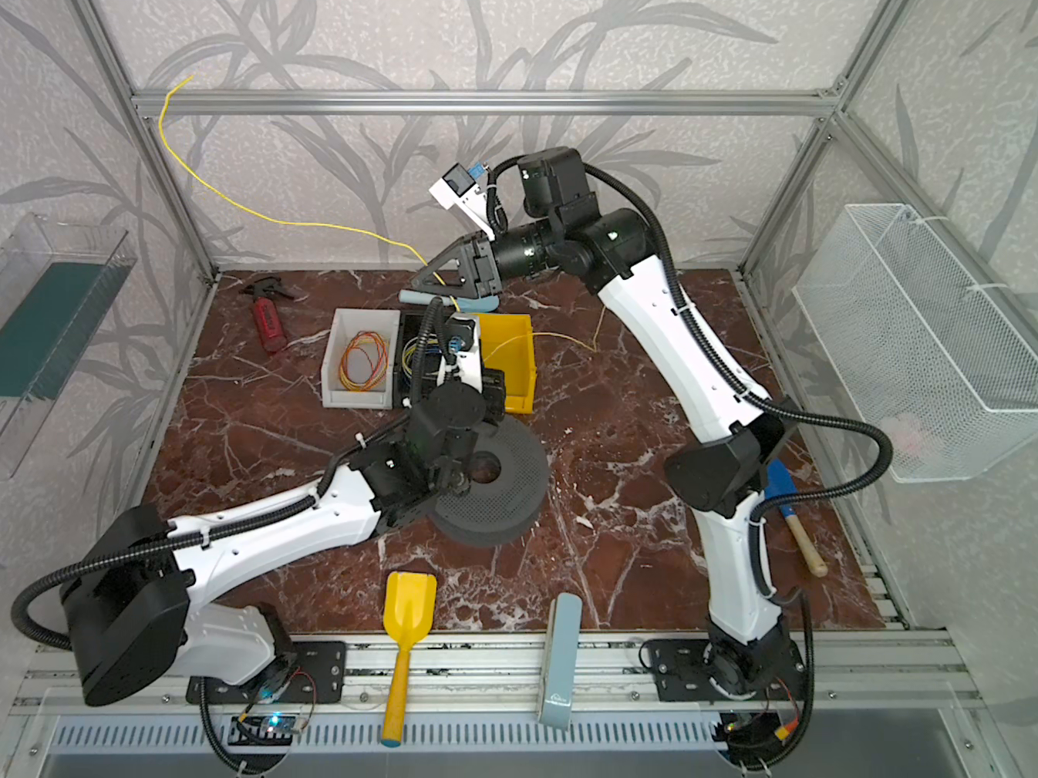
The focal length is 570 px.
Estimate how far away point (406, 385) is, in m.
1.037
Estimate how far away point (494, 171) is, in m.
0.649
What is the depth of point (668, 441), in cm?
98.1
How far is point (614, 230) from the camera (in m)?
0.564
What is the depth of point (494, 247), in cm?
63.6
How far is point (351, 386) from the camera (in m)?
1.036
